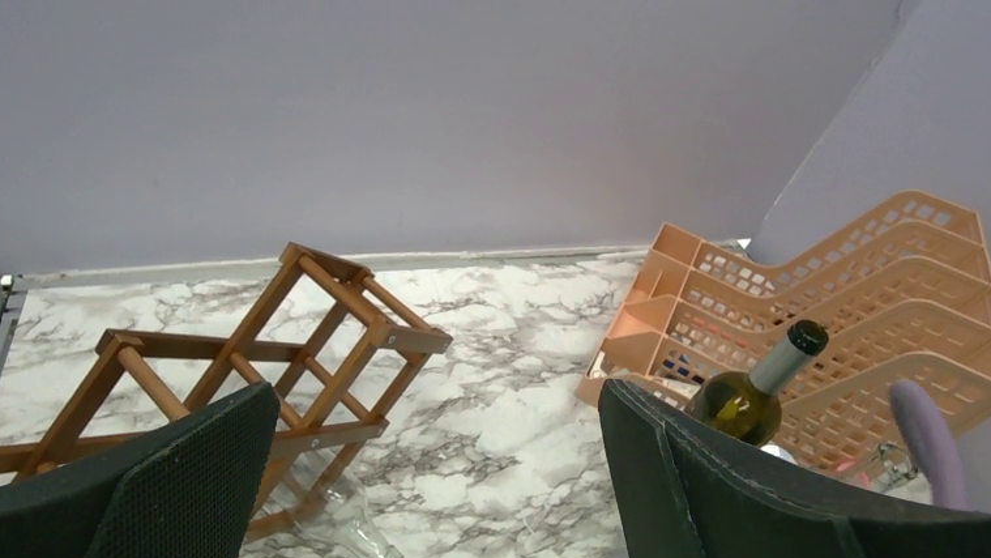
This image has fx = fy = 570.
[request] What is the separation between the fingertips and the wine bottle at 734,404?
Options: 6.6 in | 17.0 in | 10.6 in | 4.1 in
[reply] 17.0 in
